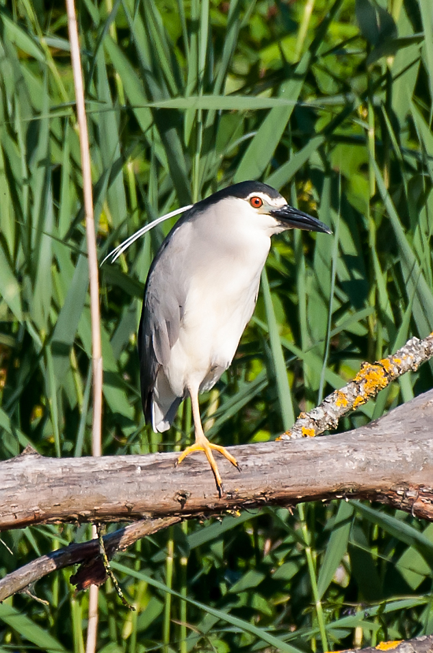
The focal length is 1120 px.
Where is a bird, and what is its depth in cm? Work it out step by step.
Location: (206, 301)
Edges: (159, 430), (250, 181)
Span in the image = sqrt((250 - 159)^2 + (430 - 181)^2) = 265 px
Physical span ≈ 35.0 cm
Distance = focal length * physical span / span in the image = 1120 * 35.0 / 265 = 147.9 cm
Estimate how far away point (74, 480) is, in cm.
109.7
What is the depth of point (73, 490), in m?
1.096
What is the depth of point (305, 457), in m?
1.150
